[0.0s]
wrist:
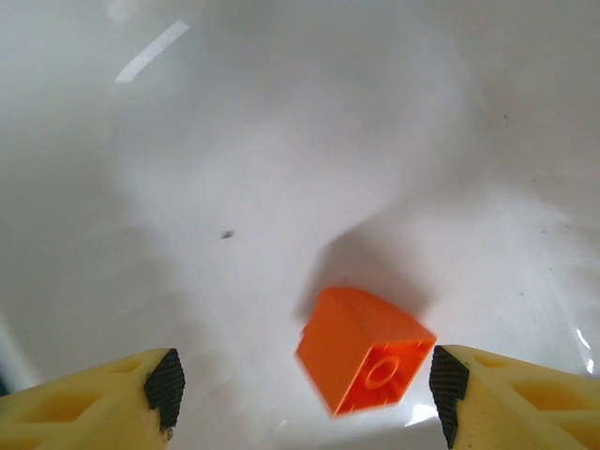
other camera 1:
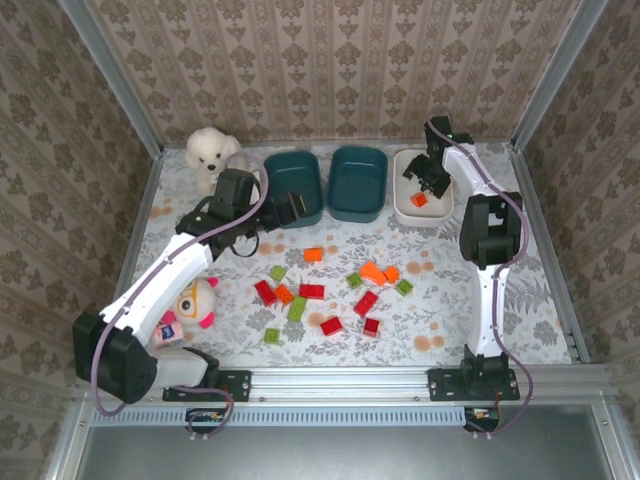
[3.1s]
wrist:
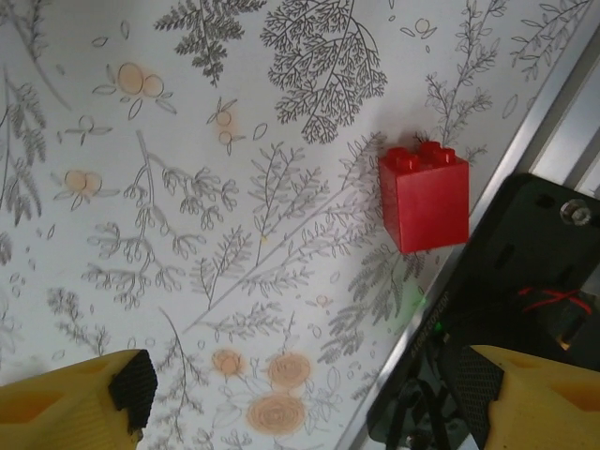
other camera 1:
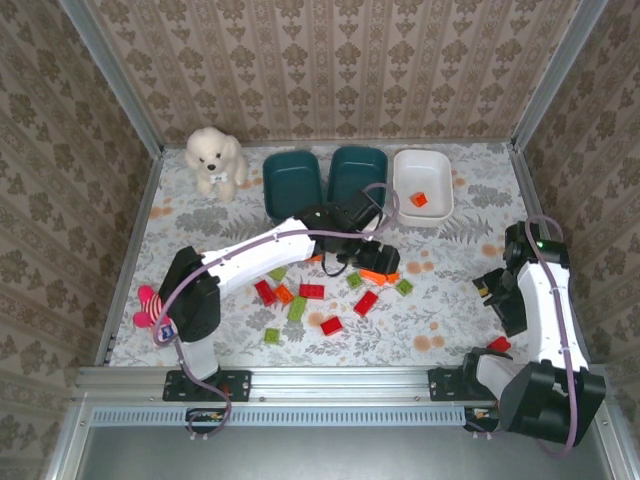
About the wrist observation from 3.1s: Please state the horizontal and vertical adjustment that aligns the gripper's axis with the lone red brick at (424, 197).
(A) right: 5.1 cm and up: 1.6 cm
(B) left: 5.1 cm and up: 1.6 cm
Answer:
A
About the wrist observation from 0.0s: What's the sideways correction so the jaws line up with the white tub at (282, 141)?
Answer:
Left: 0.8 cm.
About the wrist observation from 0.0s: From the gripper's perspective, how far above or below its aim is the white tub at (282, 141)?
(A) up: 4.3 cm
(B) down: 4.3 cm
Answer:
A
